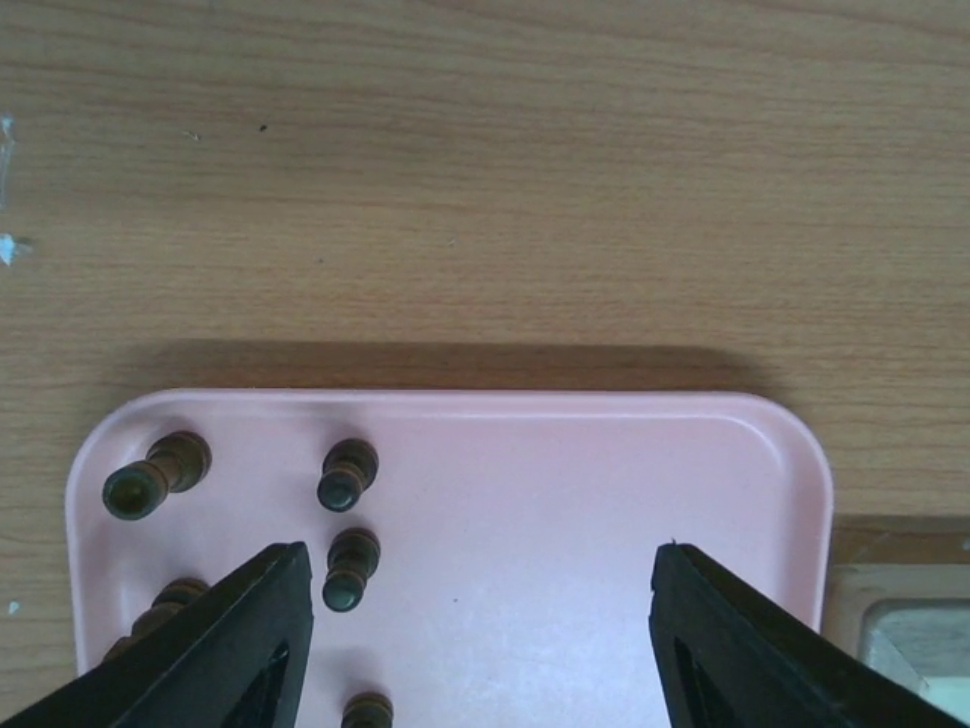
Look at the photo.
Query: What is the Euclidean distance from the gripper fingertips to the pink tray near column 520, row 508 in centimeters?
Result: The separation between the fingertips and the pink tray measures 8.8 cm.
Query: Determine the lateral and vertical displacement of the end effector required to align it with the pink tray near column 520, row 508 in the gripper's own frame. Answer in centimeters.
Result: In the tool frame, pointing the fingers straight at the pink tray near column 520, row 508 calls for a shift of 1.1 cm to the right and 4.5 cm down.
